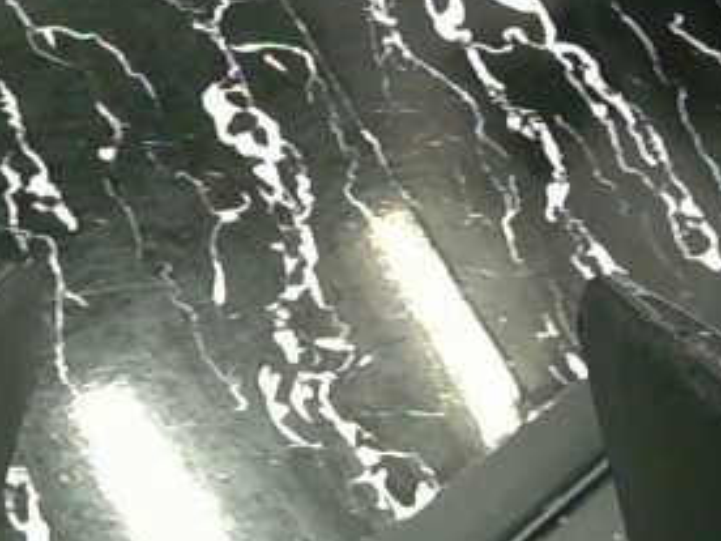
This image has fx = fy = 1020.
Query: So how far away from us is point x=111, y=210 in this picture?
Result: approx. 16.6 inches
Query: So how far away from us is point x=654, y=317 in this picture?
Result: approx. 4.9 inches
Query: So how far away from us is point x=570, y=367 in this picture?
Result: approx. 19.3 inches
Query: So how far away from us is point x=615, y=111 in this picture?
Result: approx. 21.1 inches
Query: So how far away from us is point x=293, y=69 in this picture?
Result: approx. 18.4 inches
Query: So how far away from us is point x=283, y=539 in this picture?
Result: approx. 16.6 inches
